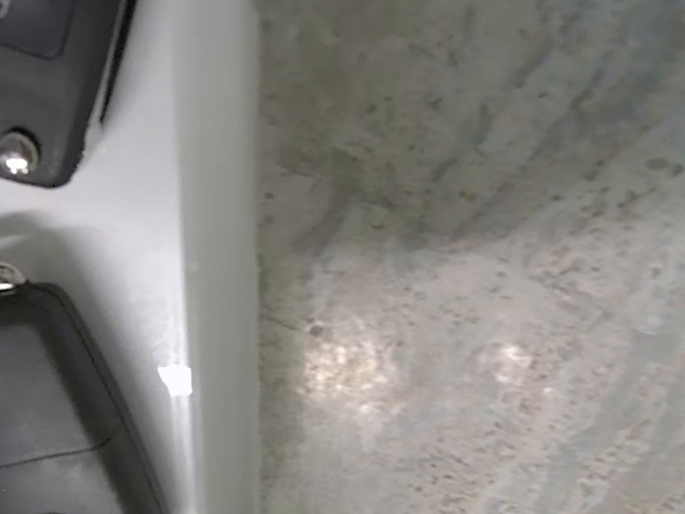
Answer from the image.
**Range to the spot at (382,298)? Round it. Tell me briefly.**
13 centimetres or so.

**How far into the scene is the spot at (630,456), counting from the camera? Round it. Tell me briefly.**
That's 15 centimetres.

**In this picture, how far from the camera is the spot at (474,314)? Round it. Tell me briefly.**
About 14 centimetres.

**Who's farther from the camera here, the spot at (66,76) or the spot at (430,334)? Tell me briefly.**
Farther: the spot at (430,334)

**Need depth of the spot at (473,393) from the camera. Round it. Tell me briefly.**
14 centimetres, roughly.

